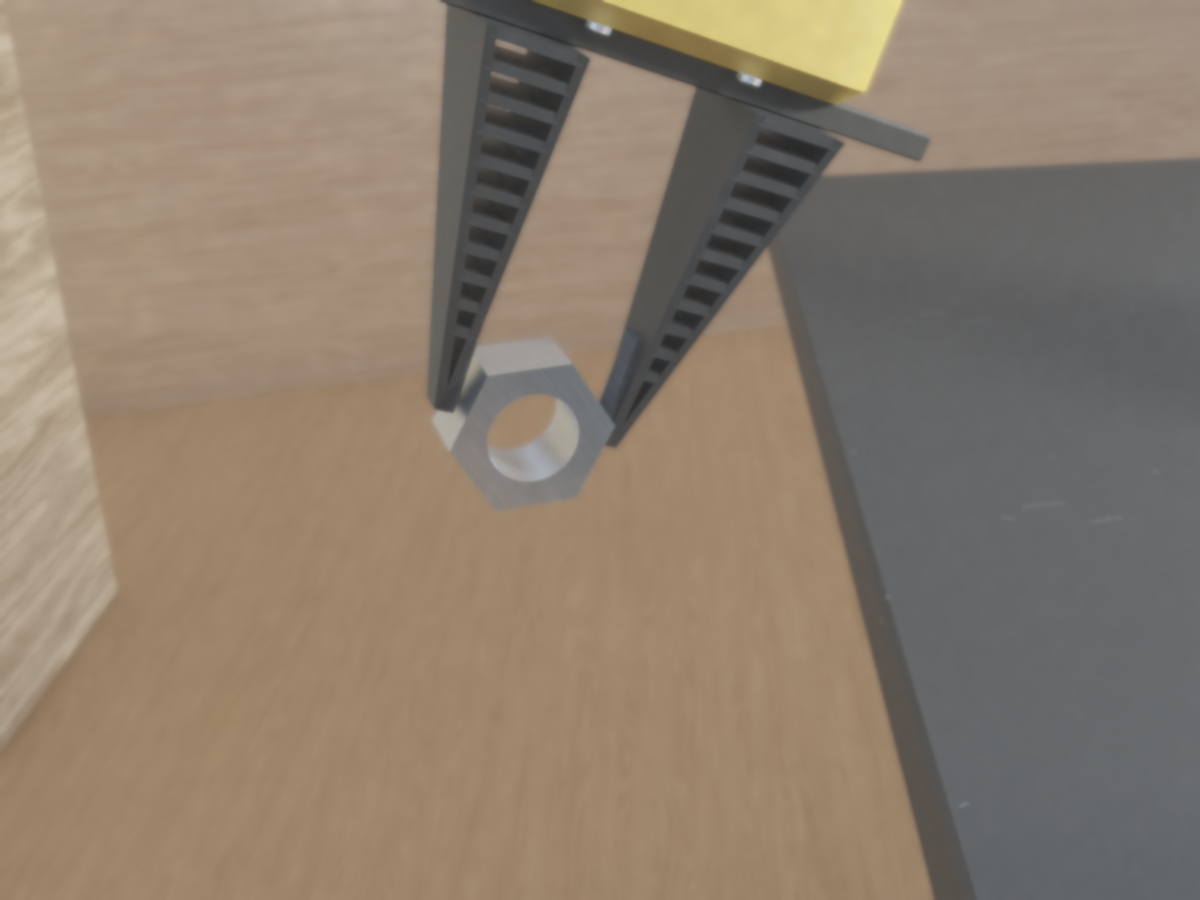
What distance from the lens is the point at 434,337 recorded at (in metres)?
0.321

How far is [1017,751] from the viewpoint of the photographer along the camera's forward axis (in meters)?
0.352

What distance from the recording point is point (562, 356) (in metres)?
0.326

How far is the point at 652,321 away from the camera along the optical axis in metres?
0.329

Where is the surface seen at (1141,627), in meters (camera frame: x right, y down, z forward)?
(0.142, 0.047, 0.402)

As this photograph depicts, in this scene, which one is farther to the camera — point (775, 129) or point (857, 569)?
point (857, 569)

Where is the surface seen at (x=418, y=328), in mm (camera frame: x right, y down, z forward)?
(-320, -214, 2690)

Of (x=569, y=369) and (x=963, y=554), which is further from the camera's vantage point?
(x=963, y=554)

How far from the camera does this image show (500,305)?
2.713m

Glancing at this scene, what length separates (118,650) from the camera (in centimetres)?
181.2

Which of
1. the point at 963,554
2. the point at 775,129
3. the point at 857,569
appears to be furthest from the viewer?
the point at 857,569

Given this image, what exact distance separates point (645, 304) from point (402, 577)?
65.01 inches

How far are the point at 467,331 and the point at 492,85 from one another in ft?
0.164

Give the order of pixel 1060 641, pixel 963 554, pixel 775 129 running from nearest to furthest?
1. pixel 775 129
2. pixel 1060 641
3. pixel 963 554

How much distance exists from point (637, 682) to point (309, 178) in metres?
1.245

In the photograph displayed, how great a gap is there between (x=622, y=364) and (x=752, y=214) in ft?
0.145

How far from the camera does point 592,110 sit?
2633mm

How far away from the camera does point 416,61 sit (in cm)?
253.1

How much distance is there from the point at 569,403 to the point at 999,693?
135mm

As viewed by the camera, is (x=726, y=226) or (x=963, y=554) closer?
(x=726, y=226)

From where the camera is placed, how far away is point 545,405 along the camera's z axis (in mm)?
2522

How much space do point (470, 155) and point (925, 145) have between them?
0.340 ft

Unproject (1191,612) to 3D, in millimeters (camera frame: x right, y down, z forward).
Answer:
(158, 43, 408)
